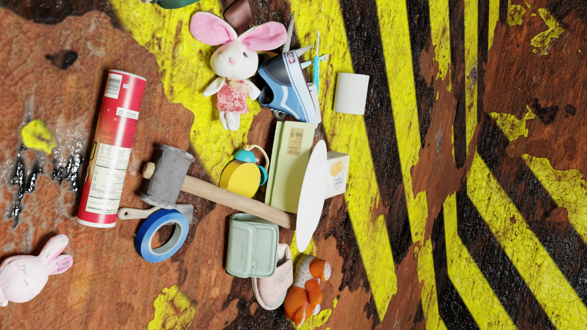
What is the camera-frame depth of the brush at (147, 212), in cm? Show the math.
Opposite edges: (118, 209), (192, 214)
Actual span parallel to the image plane ≈ 12.5 cm
Apparent span = √((192 - 118)² + (214 - 209)²) = 74 px
Focal length ≈ 420 px
Distance = focal length · actual span / apparent span = 420 · 12.5 / 74 = 70.9 cm
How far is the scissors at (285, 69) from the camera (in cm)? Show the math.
Opposite edges: (292, 15), (305, 122)
Actual span parallel to the image plane ≈ 21.7 cm
Apparent span = √((305 - 292)² + (122 - 15)²) = 108 px
Distance = focal length · actual span / apparent span = 420 · 21.7 / 108 = 84.4 cm
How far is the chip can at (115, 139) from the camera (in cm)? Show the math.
Opposite edges: (127, 72), (94, 227)
Actual span parallel to the image plane ≈ 22.3 cm
Apparent span = √((127 - 94)² + (227 - 72)²) = 158 px
Distance = focal length · actual span / apparent span = 420 · 22.3 / 158 = 59.3 cm
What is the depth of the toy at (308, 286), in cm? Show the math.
Opposite edges: (318, 257), (295, 326)
Actual span parallel to the image plane ≈ 18.2 cm
Apparent span = √((318 - 295)² + (326 - 257)²) = 73 px
Distance = focal length · actual span / apparent span = 420 · 18.2 / 73 = 104.7 cm
